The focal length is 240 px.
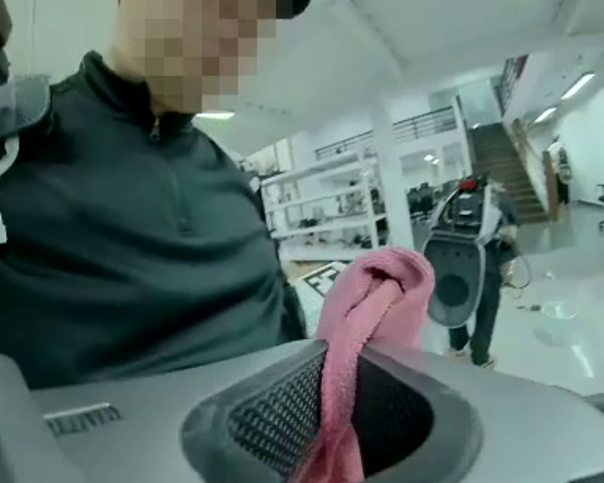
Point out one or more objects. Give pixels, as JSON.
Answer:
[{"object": "cloth", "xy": [366, 311]}]

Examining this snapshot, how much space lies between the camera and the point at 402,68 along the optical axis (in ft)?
8.419

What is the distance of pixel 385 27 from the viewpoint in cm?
192.1

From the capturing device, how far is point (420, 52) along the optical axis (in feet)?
7.690

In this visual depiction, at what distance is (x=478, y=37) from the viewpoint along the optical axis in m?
1.789

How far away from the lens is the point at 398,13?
5.536 ft

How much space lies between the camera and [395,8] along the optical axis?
1.613 metres

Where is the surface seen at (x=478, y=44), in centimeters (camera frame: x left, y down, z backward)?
(-207.7, -238.7, -186.0)

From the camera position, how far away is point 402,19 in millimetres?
1780

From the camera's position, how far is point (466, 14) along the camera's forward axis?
5.227 feet

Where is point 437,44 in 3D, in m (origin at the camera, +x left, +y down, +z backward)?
(-1.703, -2.572, -2.213)
